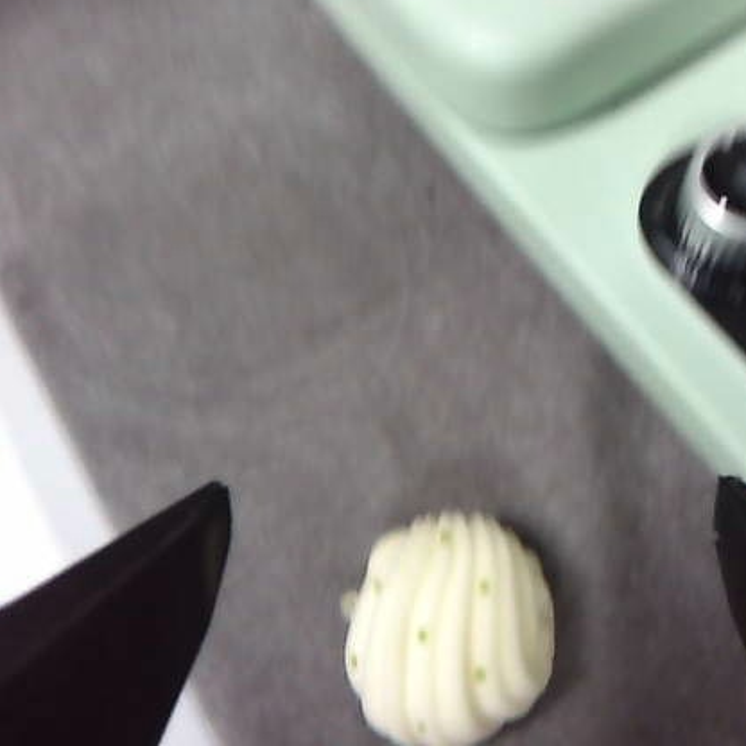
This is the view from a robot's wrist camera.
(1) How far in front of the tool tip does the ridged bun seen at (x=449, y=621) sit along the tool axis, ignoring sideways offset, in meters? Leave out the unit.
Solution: 0.052
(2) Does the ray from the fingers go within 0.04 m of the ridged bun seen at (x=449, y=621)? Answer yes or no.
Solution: no
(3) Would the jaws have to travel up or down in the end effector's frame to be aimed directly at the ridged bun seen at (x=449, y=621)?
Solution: down
